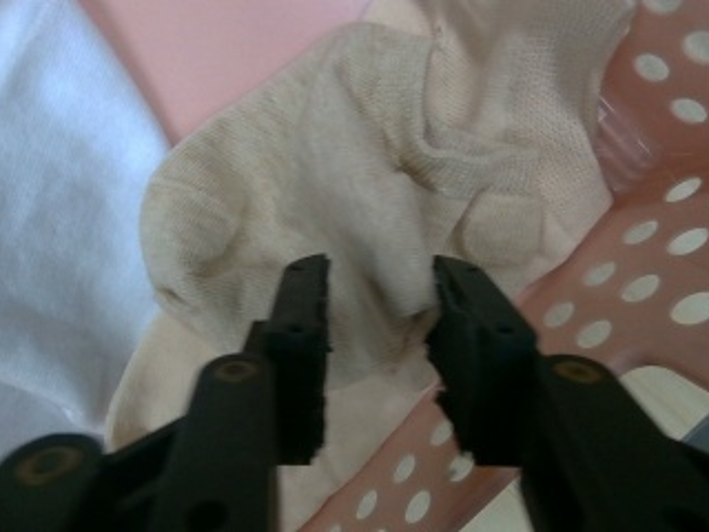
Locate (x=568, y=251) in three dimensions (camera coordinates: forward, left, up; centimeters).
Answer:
(14.4, -6.3, 0.4)

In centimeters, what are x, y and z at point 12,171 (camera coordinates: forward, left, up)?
(11.2, 8.2, 2.3)

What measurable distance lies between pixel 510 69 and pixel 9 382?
0.483 feet

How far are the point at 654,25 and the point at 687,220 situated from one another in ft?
0.152

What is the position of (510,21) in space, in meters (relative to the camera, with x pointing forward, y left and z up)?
(0.124, -0.040, 0.063)

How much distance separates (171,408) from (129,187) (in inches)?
2.53

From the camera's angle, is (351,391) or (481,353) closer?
(481,353)

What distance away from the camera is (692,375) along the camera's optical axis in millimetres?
91

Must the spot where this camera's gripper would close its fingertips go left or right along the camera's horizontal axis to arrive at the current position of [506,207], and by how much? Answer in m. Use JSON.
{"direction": "right", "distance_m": 0.036}

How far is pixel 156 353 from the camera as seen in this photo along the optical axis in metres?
0.134

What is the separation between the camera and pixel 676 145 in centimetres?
13.5

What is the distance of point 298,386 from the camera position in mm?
76

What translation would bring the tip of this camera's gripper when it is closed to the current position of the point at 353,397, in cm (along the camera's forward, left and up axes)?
(3.5, 0.5, -3.2)

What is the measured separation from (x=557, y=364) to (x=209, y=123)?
0.100 metres

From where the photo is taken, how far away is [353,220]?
91 millimetres

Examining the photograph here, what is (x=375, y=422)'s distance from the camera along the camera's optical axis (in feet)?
0.493

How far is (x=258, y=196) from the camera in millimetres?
129

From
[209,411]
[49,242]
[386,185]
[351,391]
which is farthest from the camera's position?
[351,391]

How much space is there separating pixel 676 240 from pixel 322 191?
0.087m

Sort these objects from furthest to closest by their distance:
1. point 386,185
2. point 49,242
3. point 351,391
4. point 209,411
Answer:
point 351,391
point 49,242
point 386,185
point 209,411

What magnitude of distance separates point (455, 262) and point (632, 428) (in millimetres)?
47

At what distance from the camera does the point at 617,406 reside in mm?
62

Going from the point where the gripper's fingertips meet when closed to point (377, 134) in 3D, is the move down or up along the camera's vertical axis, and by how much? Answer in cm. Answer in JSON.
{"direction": "up", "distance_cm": 4.0}

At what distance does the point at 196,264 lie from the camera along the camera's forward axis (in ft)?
0.373

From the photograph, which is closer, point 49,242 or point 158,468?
point 158,468

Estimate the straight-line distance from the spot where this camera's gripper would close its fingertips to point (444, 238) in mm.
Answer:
31
